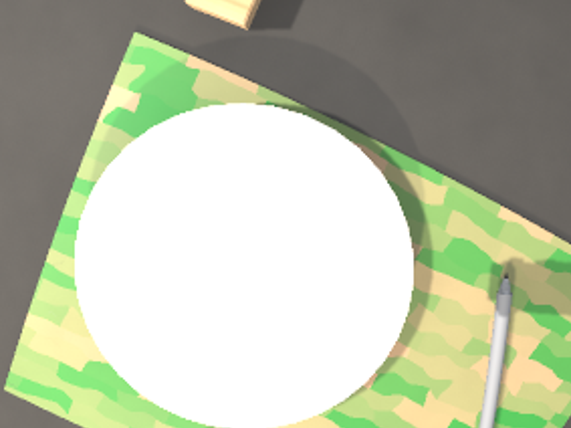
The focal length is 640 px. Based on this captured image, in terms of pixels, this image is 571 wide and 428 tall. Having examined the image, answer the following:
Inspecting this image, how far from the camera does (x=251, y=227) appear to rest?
0.324m

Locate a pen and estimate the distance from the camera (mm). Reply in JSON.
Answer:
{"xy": [493, 372], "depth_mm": 337}

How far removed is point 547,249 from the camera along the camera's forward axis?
0.330 meters

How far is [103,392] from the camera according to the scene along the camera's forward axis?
34.7 centimetres

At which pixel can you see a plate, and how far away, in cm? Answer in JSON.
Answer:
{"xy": [243, 267], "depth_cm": 32.8}

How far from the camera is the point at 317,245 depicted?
32.6cm

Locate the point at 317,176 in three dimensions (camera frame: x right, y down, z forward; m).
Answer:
(0.016, -0.018, 0.312)

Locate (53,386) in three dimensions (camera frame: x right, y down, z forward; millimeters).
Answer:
(-134, 99, 347)

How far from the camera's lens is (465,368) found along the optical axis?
0.345m

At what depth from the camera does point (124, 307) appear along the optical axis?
0.325 metres

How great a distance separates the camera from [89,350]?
0.342 m

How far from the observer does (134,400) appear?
0.348 metres
